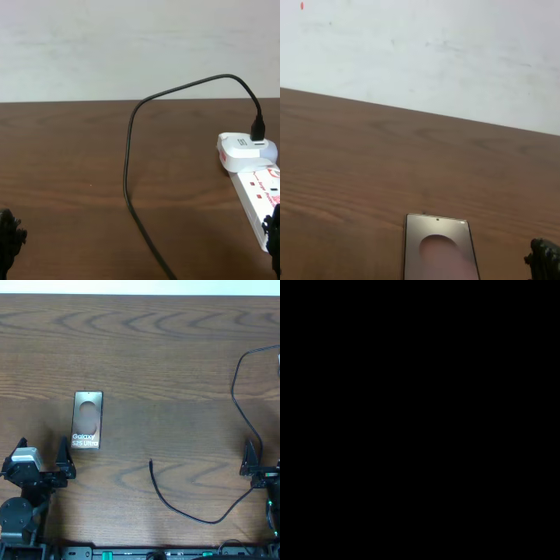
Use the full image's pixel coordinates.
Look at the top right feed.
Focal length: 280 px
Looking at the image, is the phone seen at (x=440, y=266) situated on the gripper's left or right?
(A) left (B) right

B

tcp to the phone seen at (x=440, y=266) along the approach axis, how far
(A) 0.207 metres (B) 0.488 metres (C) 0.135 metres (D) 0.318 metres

C

